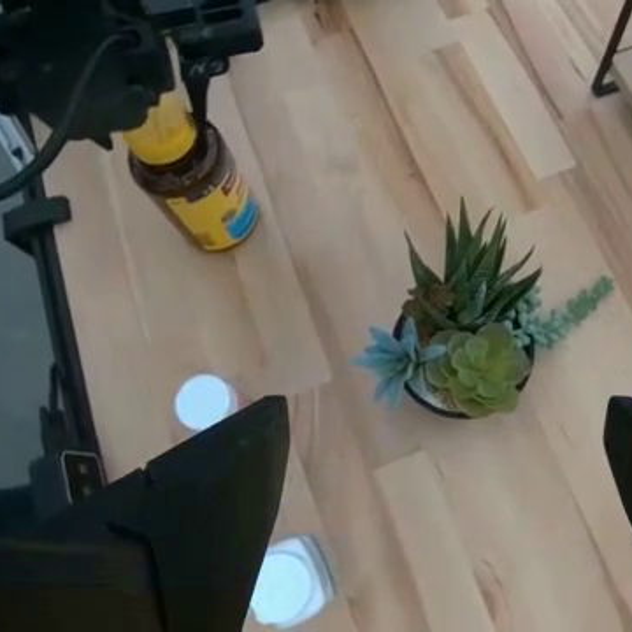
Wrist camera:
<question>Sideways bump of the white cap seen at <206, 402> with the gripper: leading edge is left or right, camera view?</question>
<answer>left</answer>
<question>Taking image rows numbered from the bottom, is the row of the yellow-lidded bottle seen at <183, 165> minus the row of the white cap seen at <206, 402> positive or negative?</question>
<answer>positive</answer>
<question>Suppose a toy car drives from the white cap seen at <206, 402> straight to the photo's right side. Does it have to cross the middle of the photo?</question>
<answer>yes</answer>
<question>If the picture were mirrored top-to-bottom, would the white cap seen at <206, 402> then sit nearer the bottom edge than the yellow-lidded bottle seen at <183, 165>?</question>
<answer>no</answer>
